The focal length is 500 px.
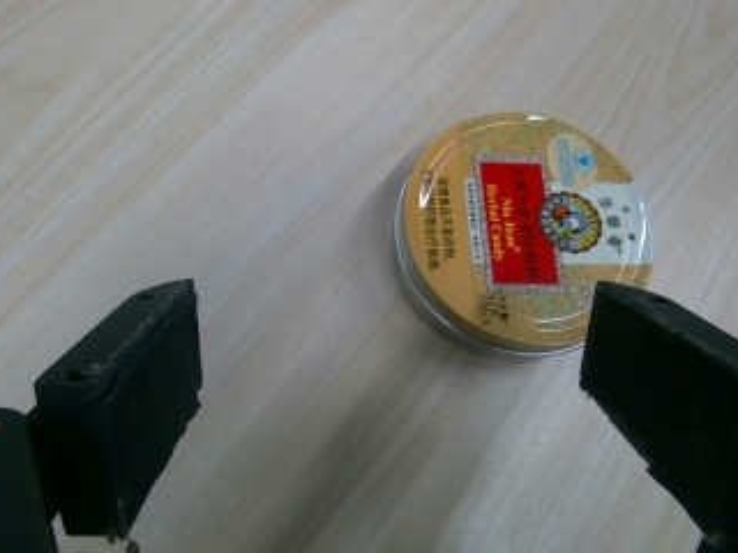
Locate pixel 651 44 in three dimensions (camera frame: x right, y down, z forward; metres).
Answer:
(0.109, -0.090, 0.197)

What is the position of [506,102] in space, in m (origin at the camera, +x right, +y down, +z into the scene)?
(0.049, -0.062, 0.180)

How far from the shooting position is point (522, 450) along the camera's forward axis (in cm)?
14.3

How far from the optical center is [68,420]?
61 millimetres

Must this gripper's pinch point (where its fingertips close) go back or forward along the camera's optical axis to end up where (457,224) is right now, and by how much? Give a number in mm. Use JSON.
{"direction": "forward", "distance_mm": 22}

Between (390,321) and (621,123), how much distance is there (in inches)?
4.48

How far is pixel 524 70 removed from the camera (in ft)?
0.61

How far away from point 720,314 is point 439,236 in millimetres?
101

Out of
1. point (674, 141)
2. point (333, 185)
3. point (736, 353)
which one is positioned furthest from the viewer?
point (674, 141)

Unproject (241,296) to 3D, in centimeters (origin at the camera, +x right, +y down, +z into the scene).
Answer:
(-3.8, 0.6, 14.7)

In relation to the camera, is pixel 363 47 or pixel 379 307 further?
pixel 363 47

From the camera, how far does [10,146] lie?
154 mm

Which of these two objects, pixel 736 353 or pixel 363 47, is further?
pixel 363 47

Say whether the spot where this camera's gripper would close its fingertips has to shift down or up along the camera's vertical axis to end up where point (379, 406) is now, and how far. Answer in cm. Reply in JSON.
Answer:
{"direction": "down", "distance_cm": 2.9}

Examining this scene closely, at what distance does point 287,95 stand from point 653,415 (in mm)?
144

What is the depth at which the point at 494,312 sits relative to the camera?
0.424 feet

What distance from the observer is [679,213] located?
17.4 centimetres

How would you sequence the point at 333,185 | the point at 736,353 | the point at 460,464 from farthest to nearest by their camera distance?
the point at 333,185, the point at 460,464, the point at 736,353

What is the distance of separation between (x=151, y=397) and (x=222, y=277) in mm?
78

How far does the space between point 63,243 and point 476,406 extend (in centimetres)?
13.2

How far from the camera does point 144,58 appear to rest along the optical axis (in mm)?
170

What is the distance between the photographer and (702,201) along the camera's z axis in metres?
0.18

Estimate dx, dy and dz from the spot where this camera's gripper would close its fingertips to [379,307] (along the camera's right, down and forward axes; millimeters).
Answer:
(-2, 2, 37)

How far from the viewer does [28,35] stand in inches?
6.61

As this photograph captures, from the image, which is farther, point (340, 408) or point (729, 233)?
point (729, 233)

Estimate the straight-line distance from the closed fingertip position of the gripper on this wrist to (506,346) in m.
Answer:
0.04

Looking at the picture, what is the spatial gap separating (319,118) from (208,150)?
0.127ft
